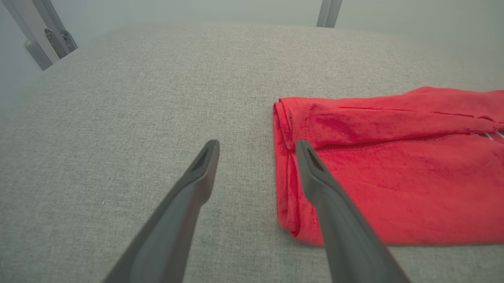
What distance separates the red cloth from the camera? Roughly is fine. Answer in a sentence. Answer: That's 155 mm.
